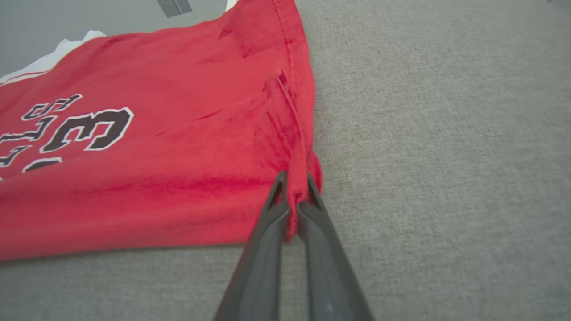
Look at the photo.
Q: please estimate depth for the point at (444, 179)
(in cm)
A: 11.1 centimeters
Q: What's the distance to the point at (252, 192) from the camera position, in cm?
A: 11.6 centimeters
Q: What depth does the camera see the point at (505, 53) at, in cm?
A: 15.2 centimeters
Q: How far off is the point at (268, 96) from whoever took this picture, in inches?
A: 5.5 inches
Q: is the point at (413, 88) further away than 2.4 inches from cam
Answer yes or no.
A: Yes
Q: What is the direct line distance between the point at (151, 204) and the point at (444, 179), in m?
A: 0.158 meters
